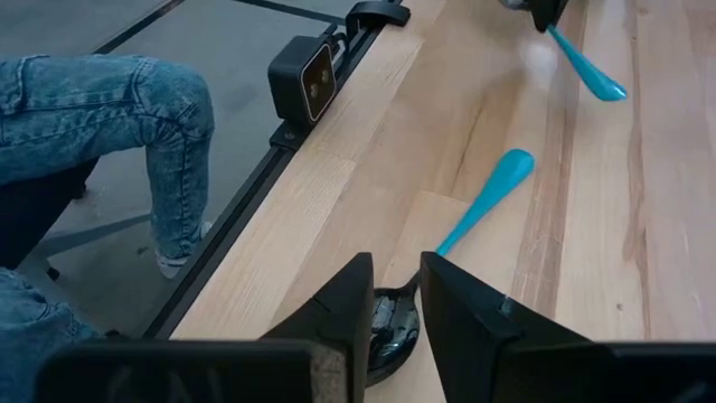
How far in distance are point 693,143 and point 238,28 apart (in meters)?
1.88

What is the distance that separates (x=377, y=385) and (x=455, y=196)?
0.12 m

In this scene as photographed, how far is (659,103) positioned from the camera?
0.949ft

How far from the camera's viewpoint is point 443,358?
0.09 metres

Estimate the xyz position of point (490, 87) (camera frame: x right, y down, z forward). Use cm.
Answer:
(10.9, -9.5, 30.1)

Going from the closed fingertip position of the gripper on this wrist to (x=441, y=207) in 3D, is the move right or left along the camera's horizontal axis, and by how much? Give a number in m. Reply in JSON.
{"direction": "right", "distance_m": 0.042}

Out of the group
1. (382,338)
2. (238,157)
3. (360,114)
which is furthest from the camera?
(238,157)

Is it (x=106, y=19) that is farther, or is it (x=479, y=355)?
(x=106, y=19)

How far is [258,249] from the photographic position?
0.719ft

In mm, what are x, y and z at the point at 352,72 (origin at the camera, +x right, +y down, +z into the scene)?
(-6, -113, 316)

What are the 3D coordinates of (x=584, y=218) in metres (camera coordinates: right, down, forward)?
(0.142, 0.010, 0.228)

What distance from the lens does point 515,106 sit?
28.8 cm

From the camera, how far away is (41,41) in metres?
1.72

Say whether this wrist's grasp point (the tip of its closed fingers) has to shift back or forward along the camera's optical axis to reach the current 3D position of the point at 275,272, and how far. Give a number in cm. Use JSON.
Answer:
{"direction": "forward", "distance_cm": 10.1}

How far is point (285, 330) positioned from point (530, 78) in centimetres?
32.0

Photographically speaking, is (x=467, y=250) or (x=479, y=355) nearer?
(x=479, y=355)

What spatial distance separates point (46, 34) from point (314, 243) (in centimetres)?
230.9

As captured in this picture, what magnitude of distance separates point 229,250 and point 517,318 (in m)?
0.19

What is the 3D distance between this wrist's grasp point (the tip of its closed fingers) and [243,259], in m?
0.13

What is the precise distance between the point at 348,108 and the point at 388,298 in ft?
0.54

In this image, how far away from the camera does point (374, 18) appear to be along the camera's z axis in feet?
1.18

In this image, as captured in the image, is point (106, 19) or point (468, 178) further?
point (106, 19)

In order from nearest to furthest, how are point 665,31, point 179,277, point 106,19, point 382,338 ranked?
1. point 382,338
2. point 179,277
3. point 665,31
4. point 106,19

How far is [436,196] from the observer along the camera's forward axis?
239mm

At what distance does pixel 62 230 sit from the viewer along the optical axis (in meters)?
1.11

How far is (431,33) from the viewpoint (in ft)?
1.15

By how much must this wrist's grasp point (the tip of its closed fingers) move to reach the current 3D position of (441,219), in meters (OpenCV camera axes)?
(0.041, -0.008, 0.119)
